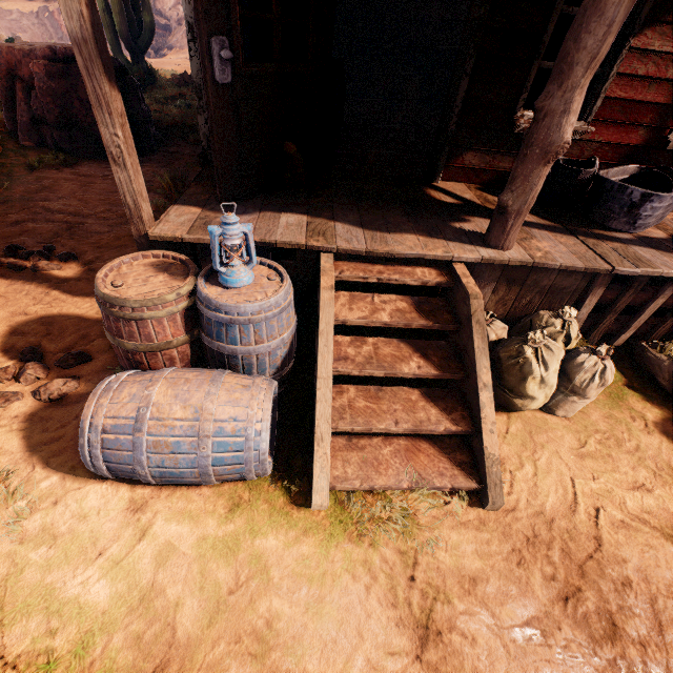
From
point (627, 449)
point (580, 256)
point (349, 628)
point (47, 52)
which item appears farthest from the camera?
point (47, 52)

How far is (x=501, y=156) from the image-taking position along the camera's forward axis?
4.20 metres

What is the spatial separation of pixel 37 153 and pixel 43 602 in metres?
7.03

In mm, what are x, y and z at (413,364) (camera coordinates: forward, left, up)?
(2588, -594, -214)

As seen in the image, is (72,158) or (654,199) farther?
(72,158)

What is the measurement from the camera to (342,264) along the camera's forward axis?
2877mm

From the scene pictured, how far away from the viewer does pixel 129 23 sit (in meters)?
9.72

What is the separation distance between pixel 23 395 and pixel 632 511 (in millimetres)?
4473

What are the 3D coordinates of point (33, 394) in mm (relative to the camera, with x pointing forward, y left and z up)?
(2463, 2220, -427)

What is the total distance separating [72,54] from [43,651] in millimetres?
7559

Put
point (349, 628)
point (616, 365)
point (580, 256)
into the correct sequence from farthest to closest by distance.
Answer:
point (616, 365) → point (580, 256) → point (349, 628)

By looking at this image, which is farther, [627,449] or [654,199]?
[654,199]

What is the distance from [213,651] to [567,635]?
1.84 m

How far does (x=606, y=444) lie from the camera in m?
2.80

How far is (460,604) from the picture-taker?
1857 mm

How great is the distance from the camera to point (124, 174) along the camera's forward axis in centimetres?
247

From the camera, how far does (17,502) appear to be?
1874 mm

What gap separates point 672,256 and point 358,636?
4277 mm

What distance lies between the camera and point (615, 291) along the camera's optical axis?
11.0 feet

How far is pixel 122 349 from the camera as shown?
2.22m

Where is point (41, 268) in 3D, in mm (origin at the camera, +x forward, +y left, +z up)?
(3533, 3097, 712)

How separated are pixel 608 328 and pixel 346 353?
10.2 ft

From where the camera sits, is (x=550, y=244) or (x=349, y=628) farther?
(x=550, y=244)
